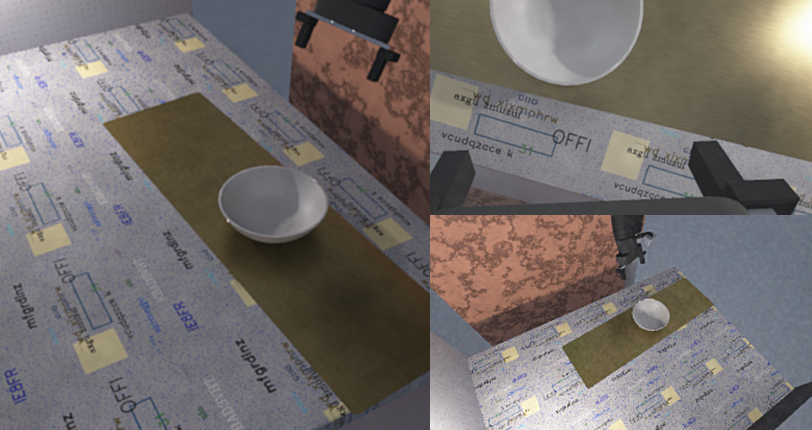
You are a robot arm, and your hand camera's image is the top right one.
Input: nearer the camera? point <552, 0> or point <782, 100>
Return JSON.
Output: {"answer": "point <552, 0>"}
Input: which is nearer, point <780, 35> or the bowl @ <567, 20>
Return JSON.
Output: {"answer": "bowl @ <567, 20>"}
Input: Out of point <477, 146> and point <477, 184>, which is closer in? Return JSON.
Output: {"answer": "point <477, 146>"}
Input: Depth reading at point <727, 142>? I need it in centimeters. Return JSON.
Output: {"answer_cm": 39.1}
